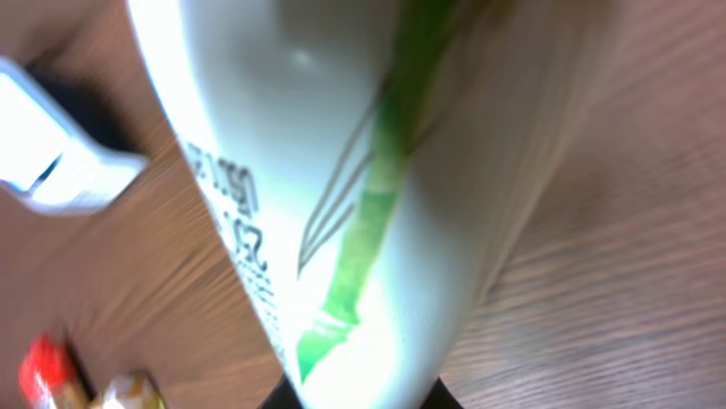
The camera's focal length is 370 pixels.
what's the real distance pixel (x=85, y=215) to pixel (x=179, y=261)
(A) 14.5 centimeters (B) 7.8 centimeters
A

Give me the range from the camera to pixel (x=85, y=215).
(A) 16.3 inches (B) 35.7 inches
A

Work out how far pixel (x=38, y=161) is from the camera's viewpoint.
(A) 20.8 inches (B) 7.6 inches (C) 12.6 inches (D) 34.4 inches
C

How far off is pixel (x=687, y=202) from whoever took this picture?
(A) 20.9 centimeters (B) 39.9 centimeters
A

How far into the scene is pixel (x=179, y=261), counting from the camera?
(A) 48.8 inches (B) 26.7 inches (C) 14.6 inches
C

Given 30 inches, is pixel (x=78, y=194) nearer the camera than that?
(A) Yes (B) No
A

